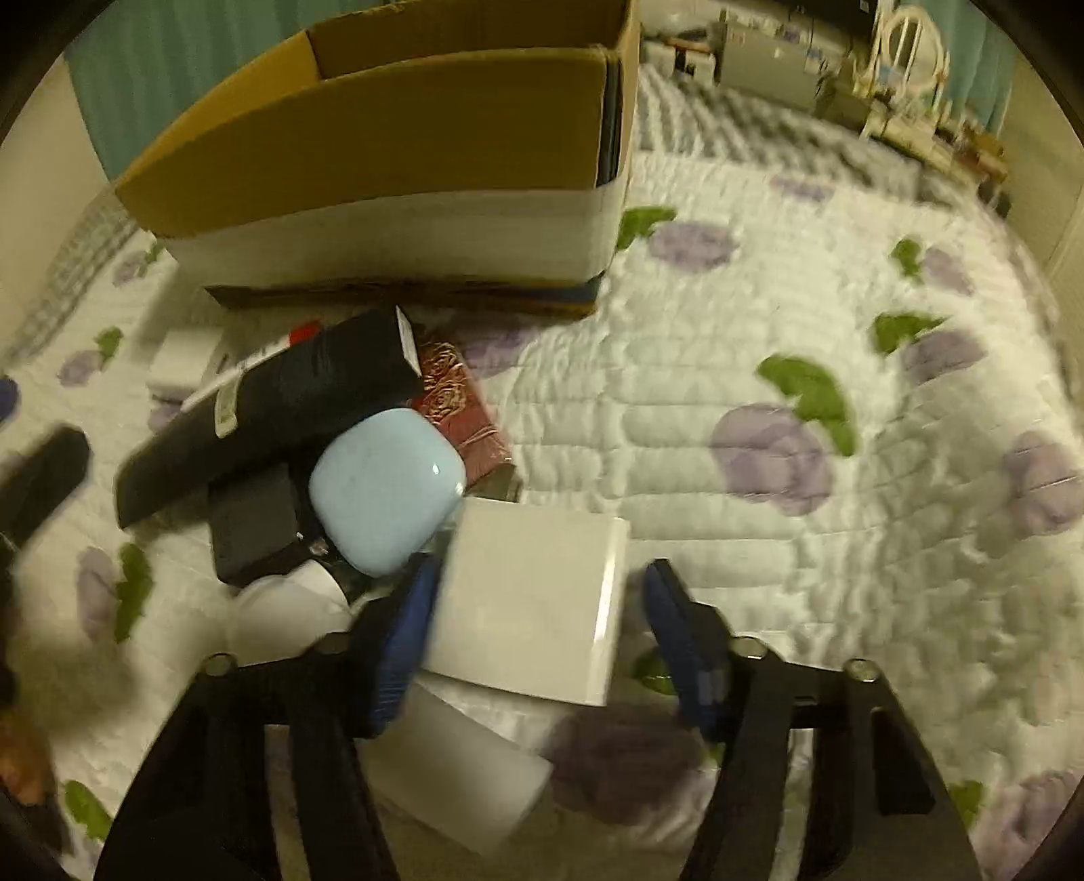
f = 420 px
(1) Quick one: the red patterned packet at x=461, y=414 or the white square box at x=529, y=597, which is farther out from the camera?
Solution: The red patterned packet is farther.
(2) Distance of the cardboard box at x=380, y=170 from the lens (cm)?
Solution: I'd estimate 9.5 centimetres.
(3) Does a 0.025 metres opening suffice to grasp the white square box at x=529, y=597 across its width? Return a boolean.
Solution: False
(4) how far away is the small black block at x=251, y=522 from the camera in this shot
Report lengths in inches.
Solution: Estimated at 4.4 inches.
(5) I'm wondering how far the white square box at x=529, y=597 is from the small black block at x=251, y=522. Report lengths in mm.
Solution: It comes to 93 millimetres.
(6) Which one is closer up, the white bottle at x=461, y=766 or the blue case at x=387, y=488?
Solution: It's the white bottle.
